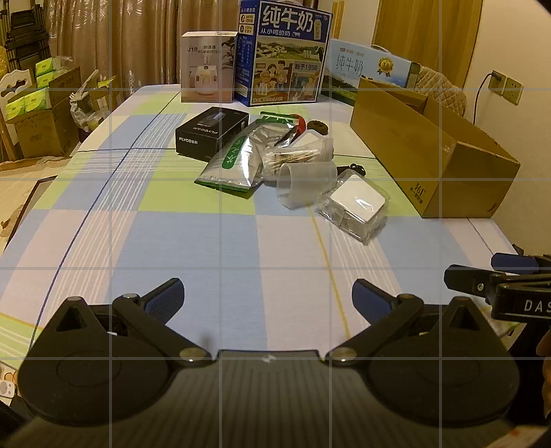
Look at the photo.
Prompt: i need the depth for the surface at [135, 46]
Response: approximately 46.5 in

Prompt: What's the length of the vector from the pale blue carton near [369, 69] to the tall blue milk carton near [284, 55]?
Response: approximately 10.5 in

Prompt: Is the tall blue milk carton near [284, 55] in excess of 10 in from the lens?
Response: yes

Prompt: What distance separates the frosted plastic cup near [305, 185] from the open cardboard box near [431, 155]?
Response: approximately 7.5 in

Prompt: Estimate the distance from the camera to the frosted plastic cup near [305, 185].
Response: approximately 12.0 in

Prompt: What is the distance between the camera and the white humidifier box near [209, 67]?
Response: approximately 20.8 in

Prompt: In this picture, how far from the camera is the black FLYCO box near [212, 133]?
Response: approximately 14.5 in

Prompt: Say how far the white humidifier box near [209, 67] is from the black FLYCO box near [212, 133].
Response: approximately 11.3 in

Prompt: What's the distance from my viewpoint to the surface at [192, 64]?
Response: approximately 20.4 in

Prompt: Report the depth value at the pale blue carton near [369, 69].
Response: approximately 24.2 in

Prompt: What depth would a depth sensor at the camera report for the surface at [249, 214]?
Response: approximately 11.9 in

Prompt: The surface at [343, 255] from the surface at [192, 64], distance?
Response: approximately 21.5 in

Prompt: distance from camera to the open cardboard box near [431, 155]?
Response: approximately 11.9 in

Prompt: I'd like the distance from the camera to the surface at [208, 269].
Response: approximately 9.3 in

